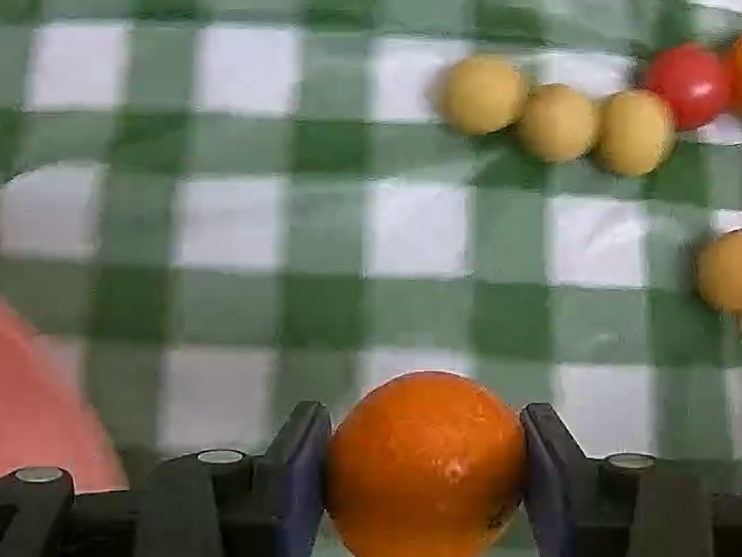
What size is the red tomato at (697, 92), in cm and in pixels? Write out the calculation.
Real size: about 2.8 cm
Opposite edges: (665, 50), (716, 117)
Size in the image = sqrt((716 - 665)^2 + (117 - 50)^2) = 84 px
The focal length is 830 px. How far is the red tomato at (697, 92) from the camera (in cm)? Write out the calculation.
Distance = focal length * real size / size in the image = 830 * 2.8 / 84 = 27.7 cm
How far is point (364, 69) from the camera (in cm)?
26.8
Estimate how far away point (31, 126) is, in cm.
24.6
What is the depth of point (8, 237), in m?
0.233
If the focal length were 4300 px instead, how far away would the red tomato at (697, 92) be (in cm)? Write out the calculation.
Distance = focal length * real size / size in the image = 4300 * 2.8 / 84 = 143.3 cm
